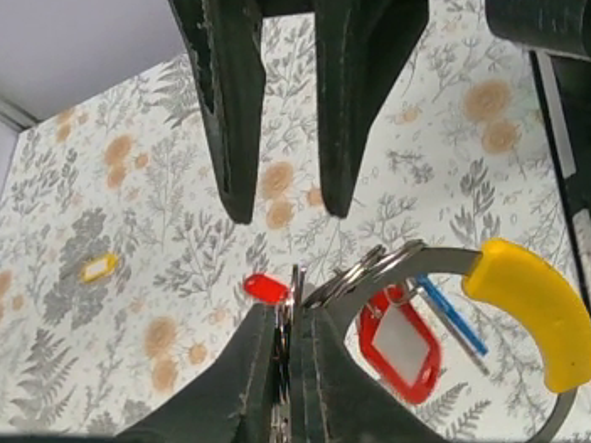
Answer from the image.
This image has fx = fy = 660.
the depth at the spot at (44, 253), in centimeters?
Its depth is about 77.8 cm.
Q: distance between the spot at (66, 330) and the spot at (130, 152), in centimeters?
roughly 22.1 cm
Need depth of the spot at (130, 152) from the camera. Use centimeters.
I'd estimate 77.7 cm.
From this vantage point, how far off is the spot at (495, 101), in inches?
It's roughly 20.6 in from the lens.
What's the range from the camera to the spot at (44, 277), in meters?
Estimated at 0.755 m.
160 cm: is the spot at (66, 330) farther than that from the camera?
no
